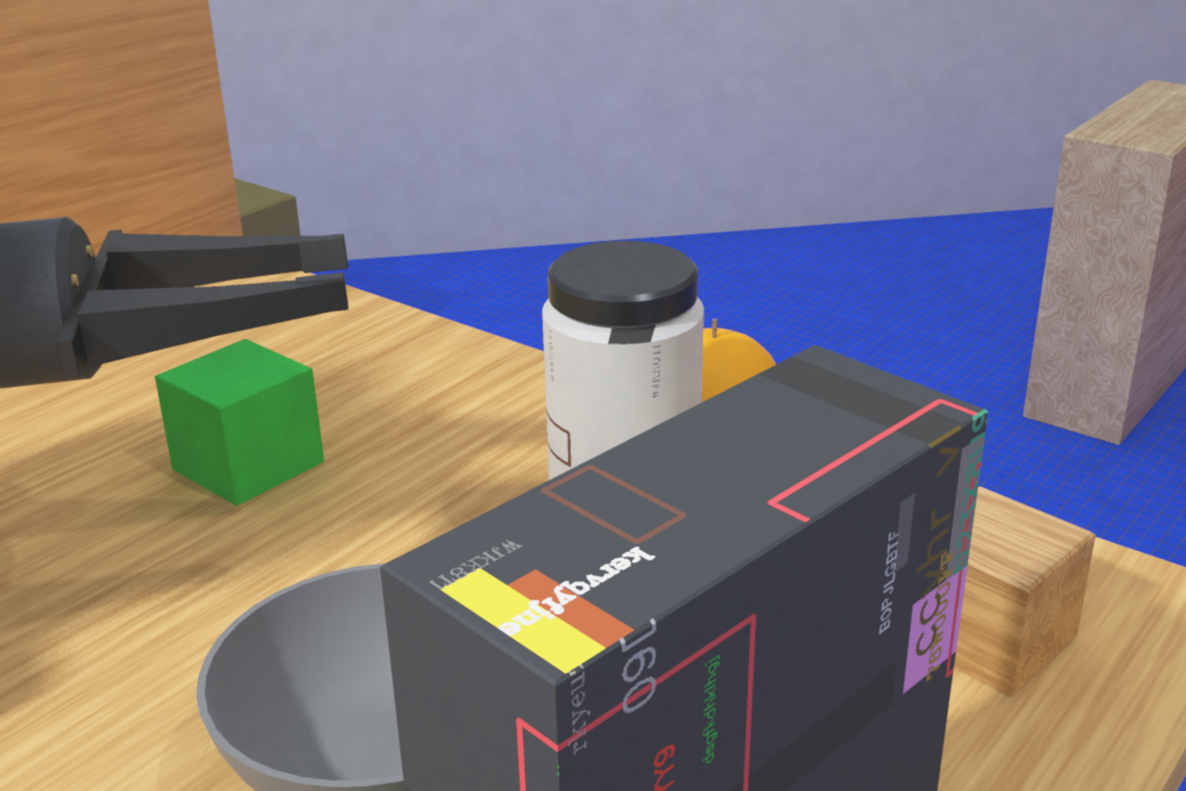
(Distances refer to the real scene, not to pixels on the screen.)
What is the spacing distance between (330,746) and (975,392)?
2.268 metres

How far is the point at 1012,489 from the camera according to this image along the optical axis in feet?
7.660

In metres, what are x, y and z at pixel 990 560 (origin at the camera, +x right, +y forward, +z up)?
(0.162, 0.559, -0.067)

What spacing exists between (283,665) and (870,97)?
298.0 cm

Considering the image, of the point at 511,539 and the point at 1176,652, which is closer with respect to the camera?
the point at 511,539

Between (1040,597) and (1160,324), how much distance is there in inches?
81.74

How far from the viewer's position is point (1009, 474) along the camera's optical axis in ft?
7.799

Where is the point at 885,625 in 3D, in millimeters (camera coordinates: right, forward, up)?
(80, 376, -63)

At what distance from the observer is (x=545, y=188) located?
328.8cm

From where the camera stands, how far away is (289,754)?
1.760 feet

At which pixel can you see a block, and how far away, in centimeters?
(1019, 591), 54.5 centimeters

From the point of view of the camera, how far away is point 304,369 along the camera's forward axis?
2.357 feet

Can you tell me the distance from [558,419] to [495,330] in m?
2.338

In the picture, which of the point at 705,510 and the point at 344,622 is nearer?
the point at 705,510

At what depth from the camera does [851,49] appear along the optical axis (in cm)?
324.5

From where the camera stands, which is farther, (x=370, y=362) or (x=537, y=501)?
(x=370, y=362)

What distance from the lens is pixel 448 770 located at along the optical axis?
32.7cm

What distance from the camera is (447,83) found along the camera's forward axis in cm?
313.6
